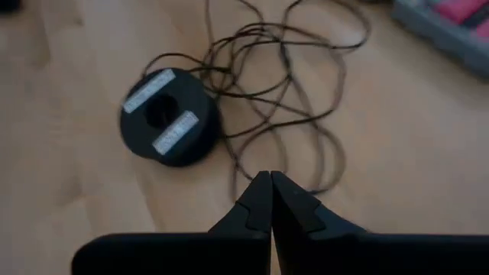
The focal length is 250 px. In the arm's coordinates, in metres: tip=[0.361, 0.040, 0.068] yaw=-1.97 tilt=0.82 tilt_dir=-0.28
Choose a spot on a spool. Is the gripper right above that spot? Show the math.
Spool: pixel (170, 118)
Where the gripper would land: (274, 210)
Gap right in the image ≈ -0.068 m
Gap up in the image ≈ 0.057 m
Image right, in the arm's axes = (cos(yaw), sin(yaw)) = (cos(-1.97), sin(-1.97)) = (-0.389, -0.921)
Image up, in the arm's axes = (-sin(yaw), cos(yaw)) = (0.921, -0.389)
Move = gap right × image right + gap up × image up = -0.068 × (-0.389, -0.921) + 0.057 × (0.921, -0.389) = (0.079, 0.040) m
Goal = tip + move = (0.361, 0.040) + (0.079, 0.040) = (0.440, 0.080) m
Distance to move = √(0.079² + 0.040²) = 0.089 m
Lined up (within 0.02 m)? 0.089 ≥ 0.02, so no
